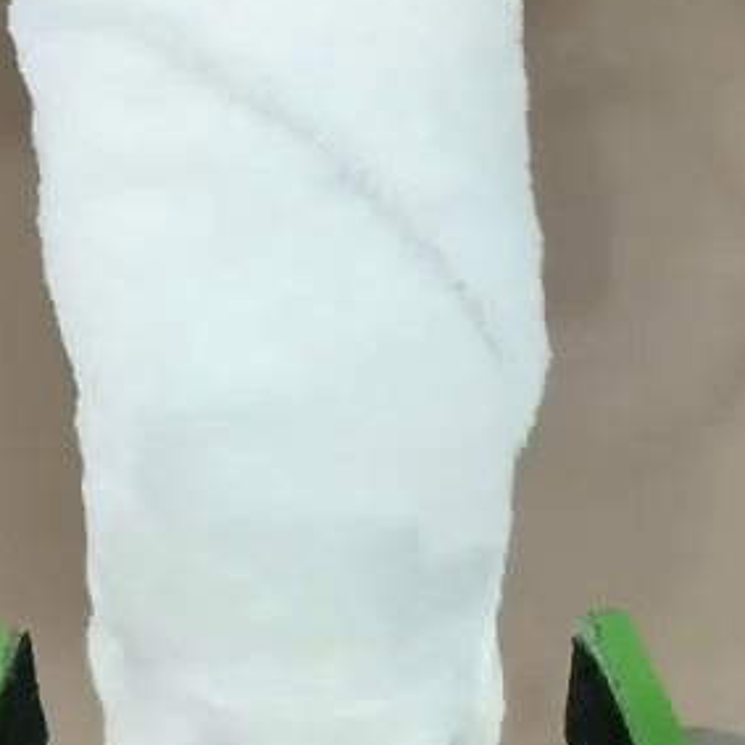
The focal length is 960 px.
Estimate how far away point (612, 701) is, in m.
0.115
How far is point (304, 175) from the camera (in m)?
0.124
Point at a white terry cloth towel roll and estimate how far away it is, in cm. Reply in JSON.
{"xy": [290, 419], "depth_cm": 13.3}
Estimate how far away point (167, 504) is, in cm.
14.2
